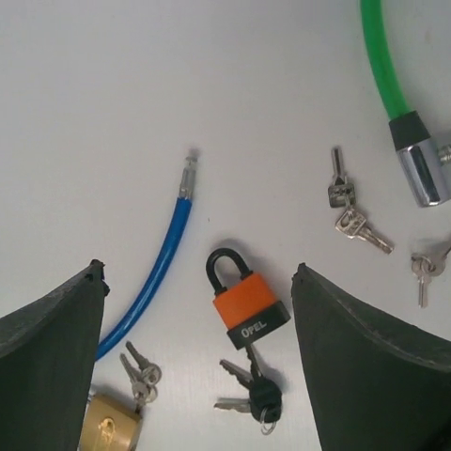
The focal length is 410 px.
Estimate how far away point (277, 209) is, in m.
0.30
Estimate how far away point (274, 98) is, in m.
0.29
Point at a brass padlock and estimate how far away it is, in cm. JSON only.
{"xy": [113, 422], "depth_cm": 35.7}
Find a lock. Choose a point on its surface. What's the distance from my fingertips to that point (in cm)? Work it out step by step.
Where the fingertips would meet: at (199, 271), depth ≈ 14.9 cm
Lock: at (251, 310), depth ≈ 29.3 cm
Ahead = object depth − fingertip depth = 29.3 − 14.9 = 14.4 cm
Right of the fingertips ≈ 3.6 cm
Down from the fingertips ≈ 4.4 cm
Distance = √(ahead² + right² + down²) = √(14.4² + 3.6² + 4.4²) = 15.5 cm
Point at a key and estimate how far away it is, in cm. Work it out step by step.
Location: (350, 225)
Opposite edges: (341, 215), (391, 251)
Apparent size = √((391 − 341)² + (251 − 215)²) = 62 px
True size ≈ 4.1 cm
Depth = focal length × true size / apparent size = 410 × 4.1 / 62 = 27.1 cm
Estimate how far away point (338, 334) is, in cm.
9.7
